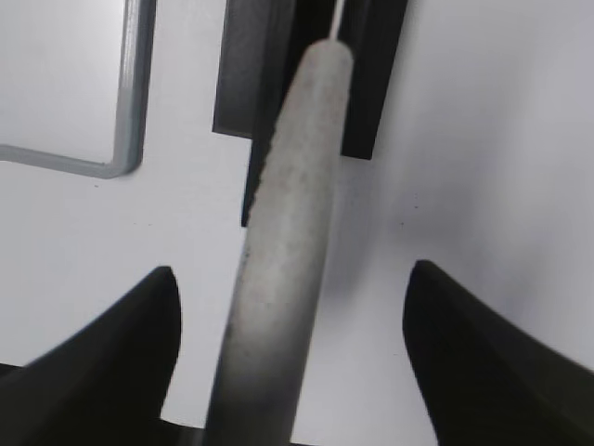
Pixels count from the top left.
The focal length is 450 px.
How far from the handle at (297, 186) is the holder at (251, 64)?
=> 14 cm.
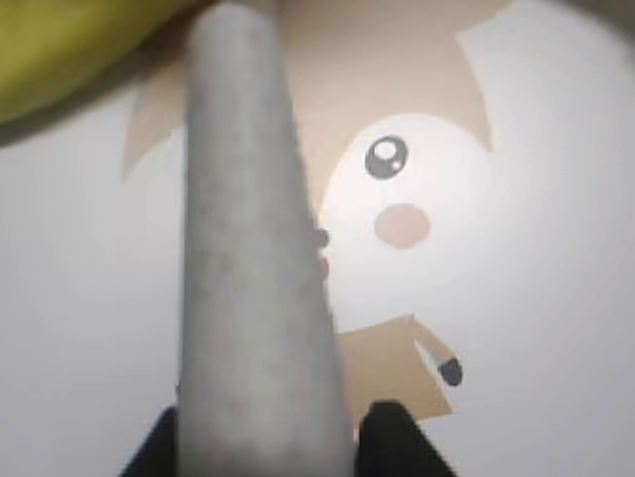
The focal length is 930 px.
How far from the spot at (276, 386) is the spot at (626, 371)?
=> 15 cm.
